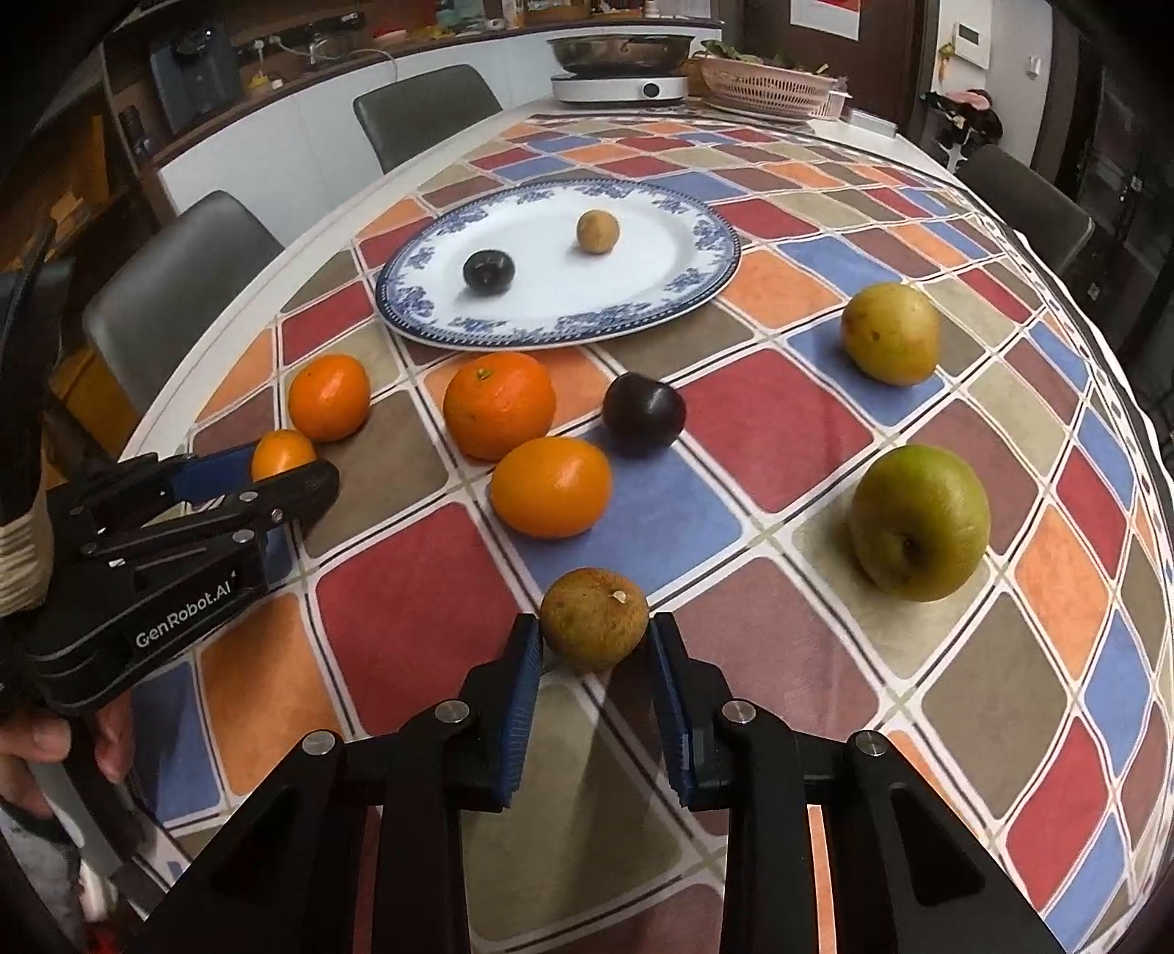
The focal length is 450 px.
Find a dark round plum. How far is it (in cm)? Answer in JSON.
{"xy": [642, 409], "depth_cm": 14.8}
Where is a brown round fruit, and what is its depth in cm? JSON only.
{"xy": [593, 614], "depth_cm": 10.6}
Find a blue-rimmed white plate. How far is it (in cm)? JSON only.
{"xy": [674, 256], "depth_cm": 23.0}
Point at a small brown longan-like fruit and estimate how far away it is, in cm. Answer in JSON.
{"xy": [596, 230], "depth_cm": 22.1}
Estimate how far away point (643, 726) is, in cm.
11.8
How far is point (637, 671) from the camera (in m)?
0.127
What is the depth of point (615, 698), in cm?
12.3
